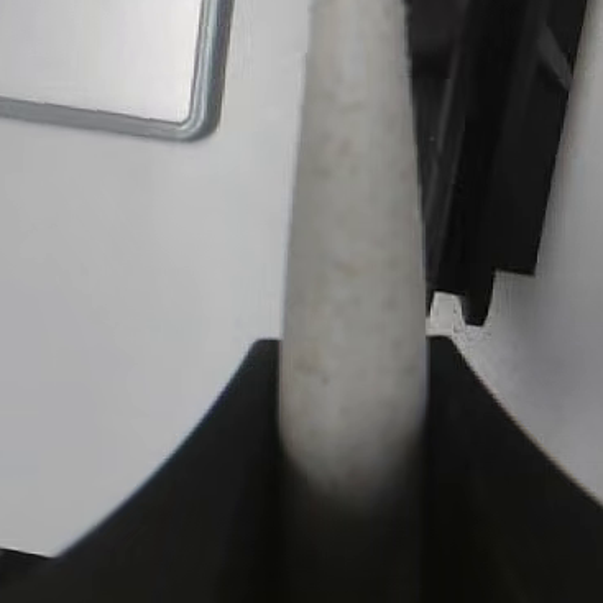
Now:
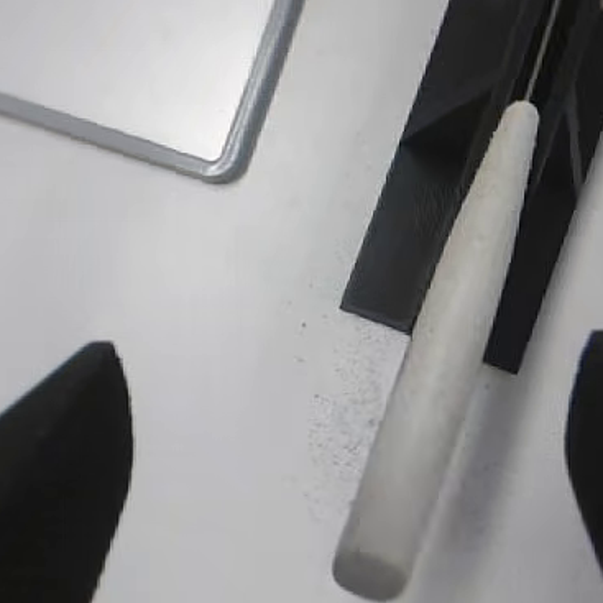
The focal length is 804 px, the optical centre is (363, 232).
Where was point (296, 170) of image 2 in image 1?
[270, 114]
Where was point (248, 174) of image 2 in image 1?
[222, 126]
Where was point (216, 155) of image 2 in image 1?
[184, 115]
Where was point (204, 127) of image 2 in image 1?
[165, 88]
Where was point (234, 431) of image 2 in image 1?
hidden
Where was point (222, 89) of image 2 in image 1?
[175, 43]
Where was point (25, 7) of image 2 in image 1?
out of view
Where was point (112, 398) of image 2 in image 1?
on the gripper
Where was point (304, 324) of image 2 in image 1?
hidden
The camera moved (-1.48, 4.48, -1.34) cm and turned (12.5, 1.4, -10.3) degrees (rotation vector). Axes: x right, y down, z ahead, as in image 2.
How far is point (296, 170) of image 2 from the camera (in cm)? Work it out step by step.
Same point in image 1: (270, 114)
Lens distortion: small
Without the rotation = (270, 114) rotated by (-12.5, -1.4, 10.3) degrees = (258, 273)
Disparity in y = 273 - 170 = 103 px
Pixels from centre = 273 - 232 = 41 px
Depth = (focal length * move down - pixels from centre * move ahead) / disparity = (804 * 4.48 - 41 * (-1.34)) / 103 = (3601.92 - (-54.94)) / 103 = 3656.86 / 103 = 35.5 cm
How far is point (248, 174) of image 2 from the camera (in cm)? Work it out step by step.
Same point in image 1: (222, 126)
Lens distortion: small
Without the rotation = (222, 126) rotated by (-12.5, -1.4, 10.3) degrees = (208, 276)
Disparity in y = 276 - 174 = 102 px
Pixels from centre = 276 - 232 = 44 px
Depth = (focal length * move down - pixels from centre * move ahead) / disparity = (804 * 4.48 - 44 * (-1.34)) / 102 = (3601.92 - (-58.96)) / 102 = 3660.88 / 102 = 35.9 cm
